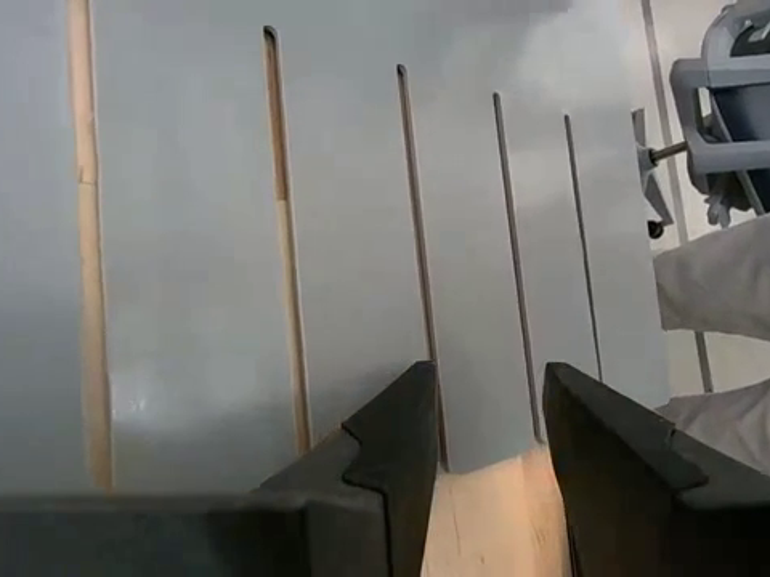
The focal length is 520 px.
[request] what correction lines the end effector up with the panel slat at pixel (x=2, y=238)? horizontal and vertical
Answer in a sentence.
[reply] The offset is 7.0 centimeters left and 3.9 centimeters up.
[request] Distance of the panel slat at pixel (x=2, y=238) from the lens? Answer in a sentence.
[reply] I'd estimate 6.9 centimeters.
